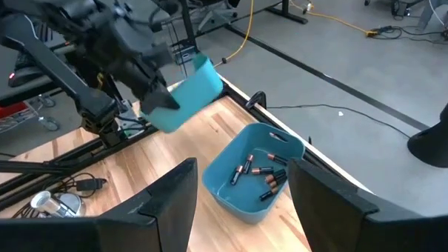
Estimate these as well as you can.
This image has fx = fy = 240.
1. Taking depth into account, what's the distance between the spot at pixel (x=394, y=185) and the blue bin at (x=250, y=176)? (Unit: centimeters)
Approximately 125.3 centimetres
2. Taking the spot at pixel (x=320, y=120) as the closer one, how much farther is the spot at pixel (x=400, y=56)? (Unit: centimeters)
Approximately 43.6 centimetres
3. Now find how far the spot at pixel (x=400, y=56) is from the spot at pixel (x=194, y=86). (Unit: centimeters)
Approximately 254.2 centimetres
4. quick check: the spot at pixel (x=213, y=125) or the blue bin at (x=250, y=176) closer to cam?
The blue bin at (x=250, y=176)
